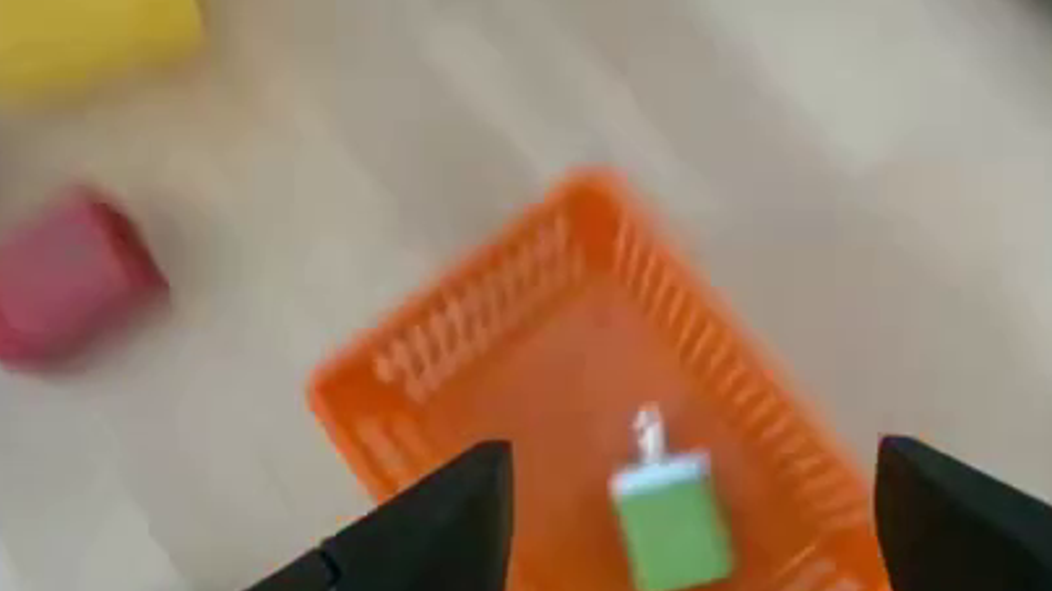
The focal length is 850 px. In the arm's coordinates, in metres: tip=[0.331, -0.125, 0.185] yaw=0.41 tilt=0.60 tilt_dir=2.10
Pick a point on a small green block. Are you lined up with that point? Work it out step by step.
Small green block: at (670, 519)
Going straight down, the gripper lands at: (700, 512)
Offset right in the image ≈ -0.009 m
Offset up in the image ≈ -0.001 m
Image right, in the arm's axes = (cos(yaw), sin(yaw)) = (cos(0.41), sin(0.41)) = (0.917, 0.399)
Image up, in the arm's axes = (-sin(yaw), cos(yaw)) = (-0.399, 0.917)
Move = offset right × image right + offset up × image up = -0.009 × (0.917, 0.399) + (-0.001) × (-0.399, 0.917) = (-0.008, -0.005) m
New position = tip + move = (0.331, -0.125) + (-0.008, -0.005) = (0.323, -0.130) m
Distance to move = √((-0.008)² + (-0.005)²) = 0.009 m
Lined up (within 0.02 m)? 0.009 < 0.02, so yes
